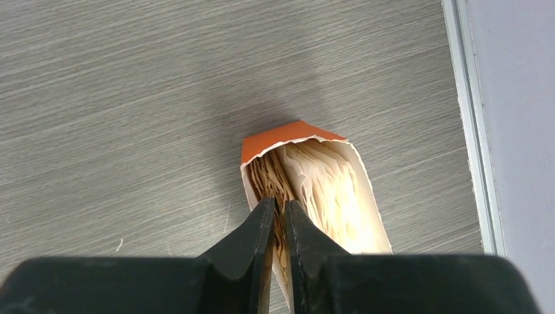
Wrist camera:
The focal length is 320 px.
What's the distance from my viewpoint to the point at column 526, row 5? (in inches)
roughly 10.5 in
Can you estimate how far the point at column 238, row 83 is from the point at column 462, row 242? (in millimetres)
roughly 270 mm
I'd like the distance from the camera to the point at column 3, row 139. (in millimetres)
roughly 248 mm
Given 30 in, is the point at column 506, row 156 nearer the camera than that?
yes
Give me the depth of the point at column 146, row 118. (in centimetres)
roughly 26.1 cm
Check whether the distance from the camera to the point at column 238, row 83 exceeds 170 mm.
yes
